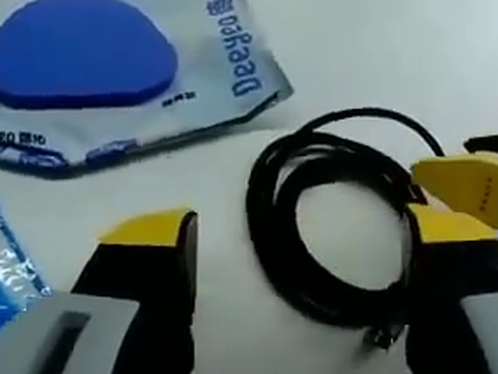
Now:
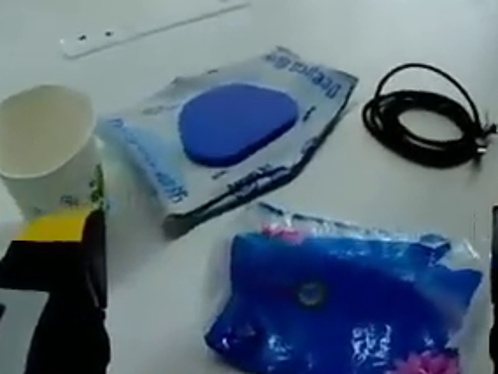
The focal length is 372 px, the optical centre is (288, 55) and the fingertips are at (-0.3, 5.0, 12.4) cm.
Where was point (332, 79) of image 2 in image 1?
[255, 68]
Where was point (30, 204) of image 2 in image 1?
out of view
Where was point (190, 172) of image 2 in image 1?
out of view
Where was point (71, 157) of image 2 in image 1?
out of view
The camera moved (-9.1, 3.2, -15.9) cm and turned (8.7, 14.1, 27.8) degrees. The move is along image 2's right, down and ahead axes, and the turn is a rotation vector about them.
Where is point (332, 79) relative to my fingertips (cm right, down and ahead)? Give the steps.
In image 1: (255, 68)
Lens distortion: small
With the camera's turn undone = (255, 68) rotated by (-8.7, -14.1, -27.8) degrees = (186, 163)
Shift in x = 186 - 332 = -146 px
Pixels from centre = 186 - 288 = -102 px
Depth = (focal length * move right - pixels from centre * move ahead) / shift = (372 * (-9.1) - (-102) * (-15.9)) / (-146) = (-3385.2 - 1621.8) / (-146) = -5007 / (-146) = 34.3 cm
Right of the camera = (x - centre x) * depth / focal length = (332 - 288) * 34.3 / 372 = 4.1 cm
Down from the camera = (y - centre y) * depth / focal length = (79 - 55) * 34.3 / 372 = 2.2 cm
Offset = (right, down, depth) - fingertips = (4.1, 2.2, 34.3) - (-0.3, 5.0, 12.4) = (4.4, -2.8, 21.9) cm
Between the fingers? no
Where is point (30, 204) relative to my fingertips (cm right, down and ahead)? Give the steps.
In image 1: out of view, so can't triangulate
Depth: about 13.5 cm
Right of the camera: about -12.3 cm
Down from the camera: about 7.1 cm
Offset = (right, down, depth) - fingertips = (-12.3, 7.1, 13.5) - (-0.3, 5.0, 12.4) = (-12.0, 2.1, 1.1) cm
Between the fingers? no
